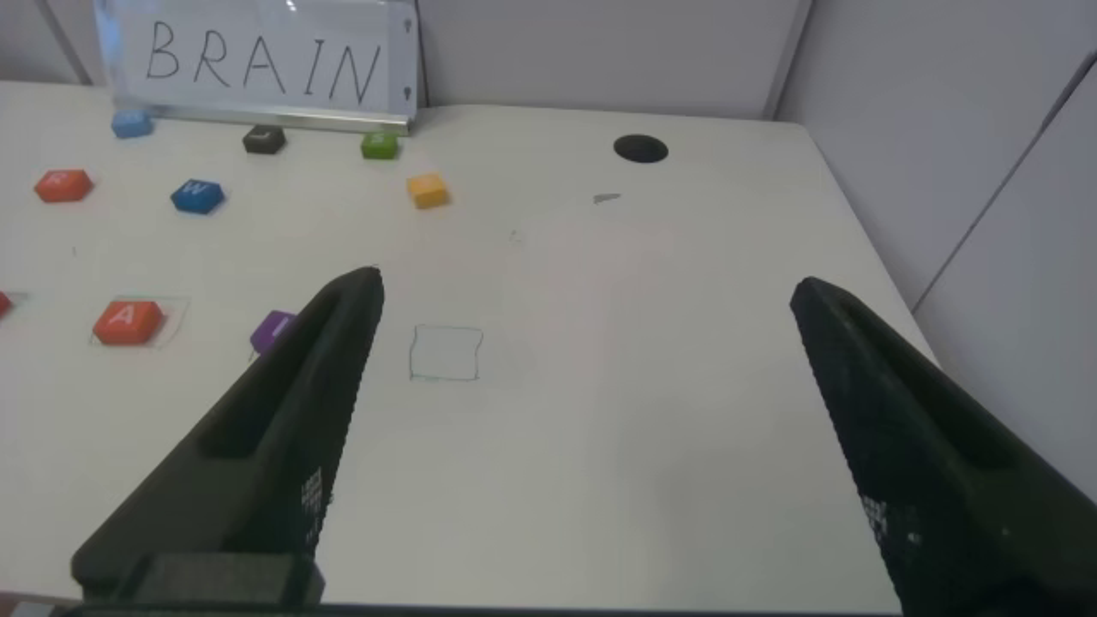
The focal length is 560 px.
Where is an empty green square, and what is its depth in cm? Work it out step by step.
Pixel: (448, 353)
Edges: (410, 351), (477, 354)
Size in pixels = √((477 - 410)² + (354 - 351)²) = 67 px
Actual size ≈ 4.8 cm
Distance from the camera = focal length × actual size / size in pixels = 560 × 4.8 / 67 = 40.1 cm
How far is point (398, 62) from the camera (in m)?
0.584
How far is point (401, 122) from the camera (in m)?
0.593
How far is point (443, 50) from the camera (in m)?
0.618
